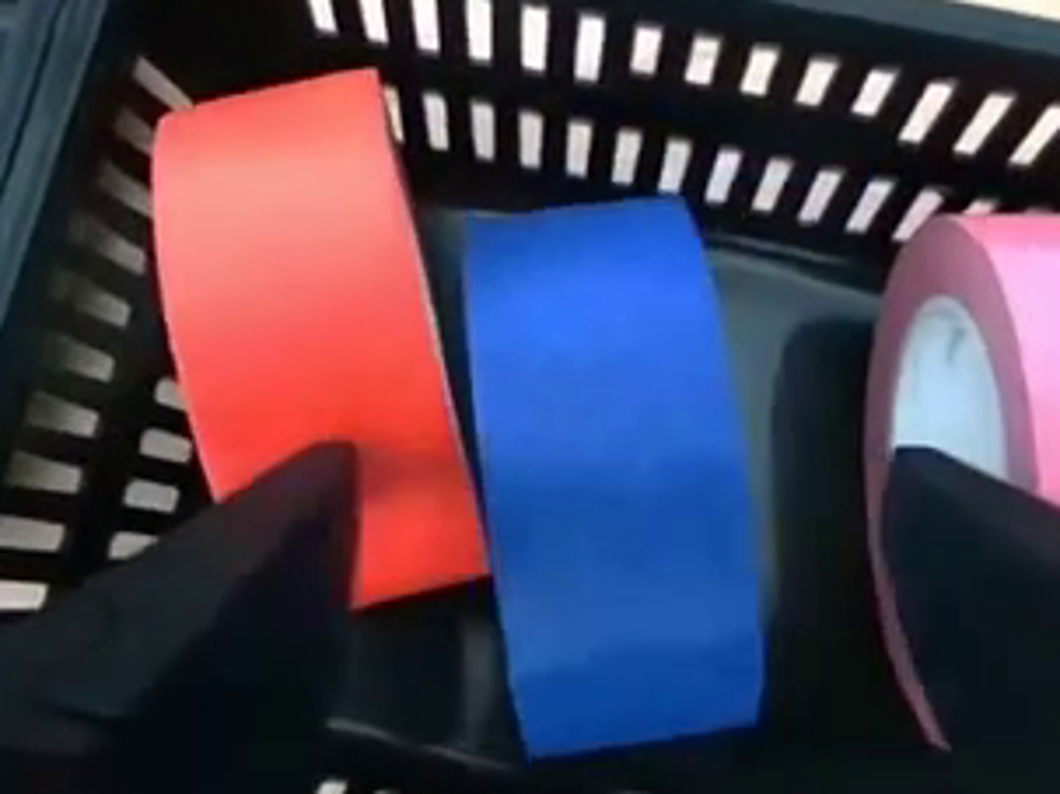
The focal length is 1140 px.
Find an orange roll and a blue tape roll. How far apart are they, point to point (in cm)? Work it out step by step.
Orange roll: pixel (295, 295), depth ≈ 11.0 cm
Blue tape roll: pixel (620, 512), depth ≈ 10.8 cm
Offset in the image plane ≈ 3.7 cm
Depth offset = 11.0 - 10.8 = 0.2 cm
Straight-line distance = √(offset in the image plane² + depth offset²) = √(3.7² + 0.2²) = 3.7 cm
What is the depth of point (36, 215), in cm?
12.2
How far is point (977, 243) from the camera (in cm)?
12.0
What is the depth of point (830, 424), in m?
0.17
